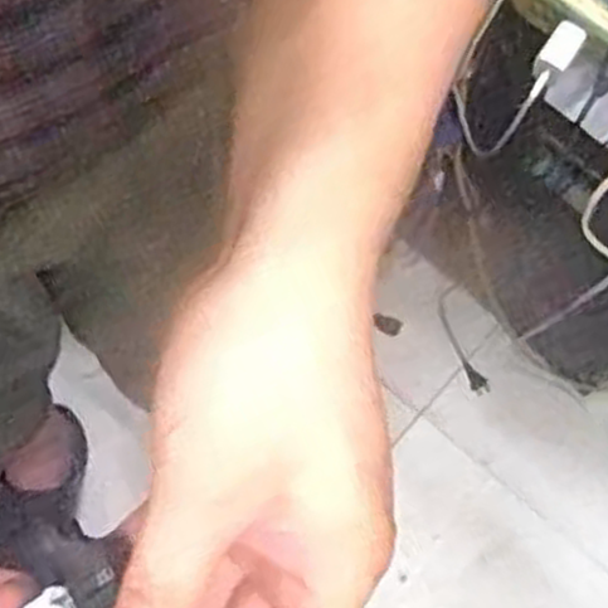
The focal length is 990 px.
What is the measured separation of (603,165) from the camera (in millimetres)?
1057

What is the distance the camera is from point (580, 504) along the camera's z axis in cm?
145.6

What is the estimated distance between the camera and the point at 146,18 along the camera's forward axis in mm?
361

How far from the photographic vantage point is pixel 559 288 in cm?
114.3

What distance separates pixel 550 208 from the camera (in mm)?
1127

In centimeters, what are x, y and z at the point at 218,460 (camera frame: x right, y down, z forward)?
(-2.3, 4.2, 26.1)

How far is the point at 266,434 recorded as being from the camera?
10.31 inches

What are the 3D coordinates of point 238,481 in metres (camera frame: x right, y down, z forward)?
(-0.017, 0.047, 0.260)

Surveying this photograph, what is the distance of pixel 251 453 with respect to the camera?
0.261m

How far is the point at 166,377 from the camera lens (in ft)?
0.874

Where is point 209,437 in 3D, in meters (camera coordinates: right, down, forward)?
(-0.025, 0.036, 0.262)

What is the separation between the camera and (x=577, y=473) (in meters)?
1.465
